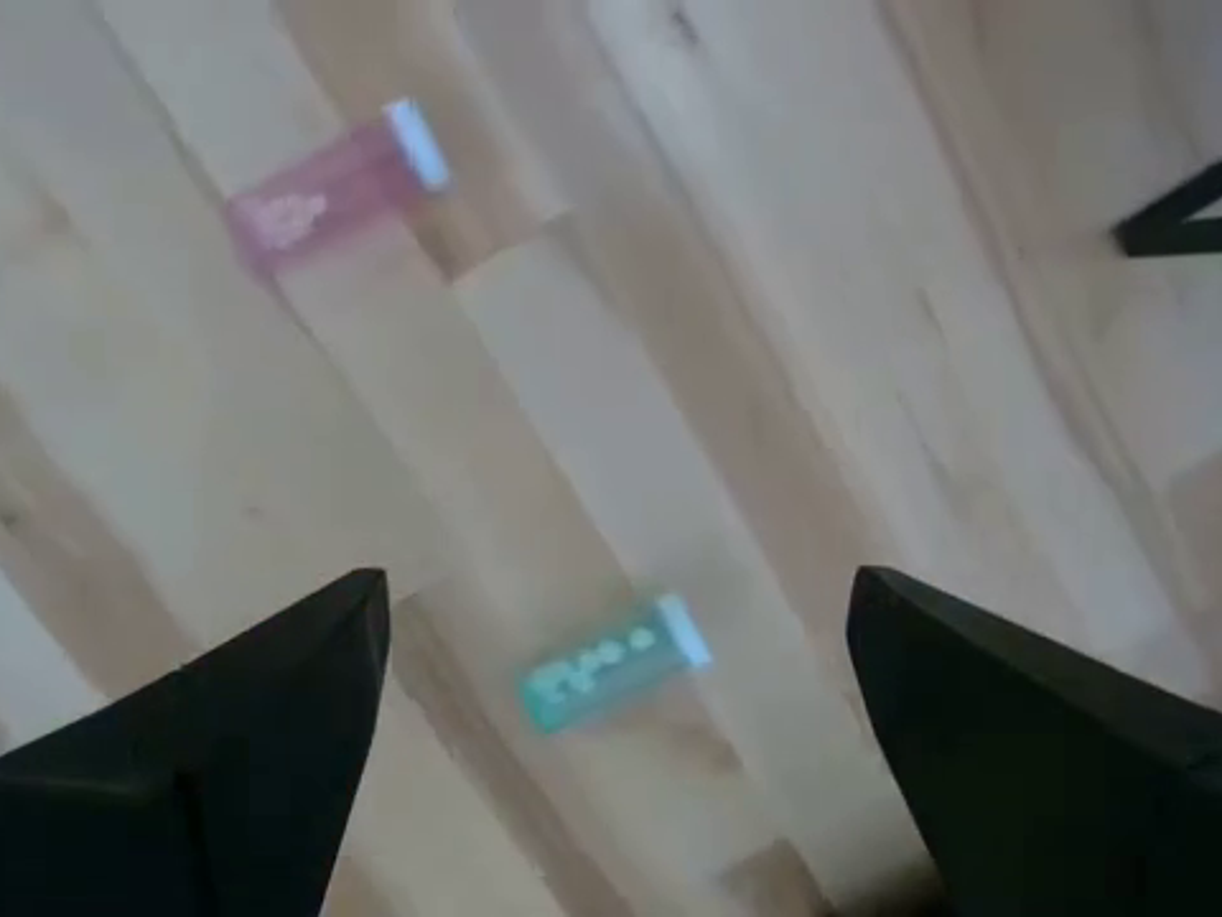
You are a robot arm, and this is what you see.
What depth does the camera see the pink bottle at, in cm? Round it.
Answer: It's 25 cm away.
